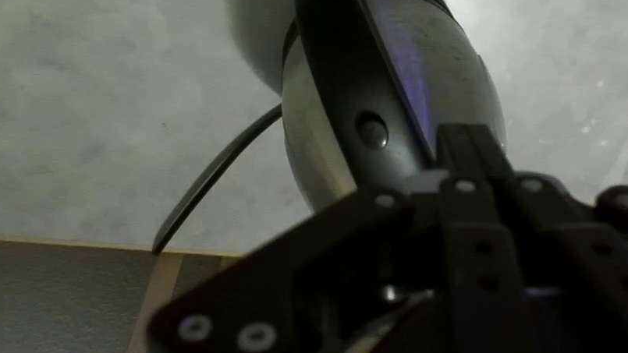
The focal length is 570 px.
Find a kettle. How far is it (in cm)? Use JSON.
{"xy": [383, 67], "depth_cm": 27.3}
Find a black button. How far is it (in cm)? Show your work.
Location: (373, 132)
Edge pixels: (366, 111), (378, 148)
Span in pixels = √((378 - 366)² + (148 - 111)²) = 39 px
True span ≈ 1.9 cm
Distance = focal length · true span / span in pixels = 570 · 1.9 / 39 = 27.8 cm
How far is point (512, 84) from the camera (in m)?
0.533
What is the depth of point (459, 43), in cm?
38.8
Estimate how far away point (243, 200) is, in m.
0.575
